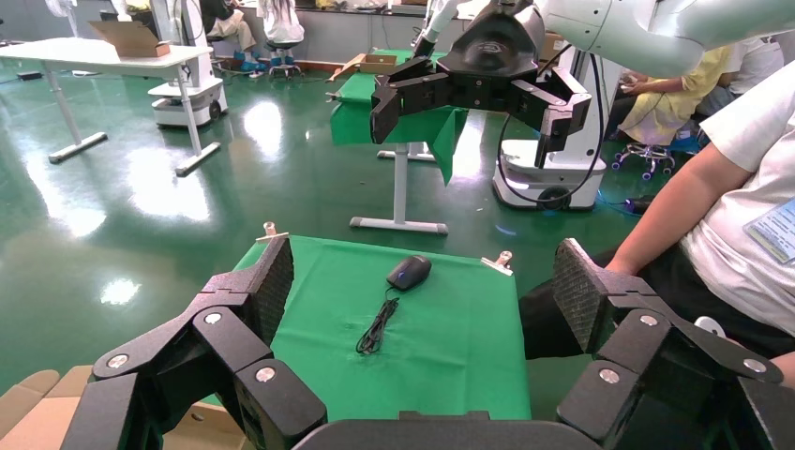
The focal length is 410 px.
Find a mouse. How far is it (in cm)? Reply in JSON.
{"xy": [409, 272], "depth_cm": 83.7}
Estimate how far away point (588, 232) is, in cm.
227.7
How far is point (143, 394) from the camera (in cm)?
9.0
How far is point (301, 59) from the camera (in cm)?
513.7
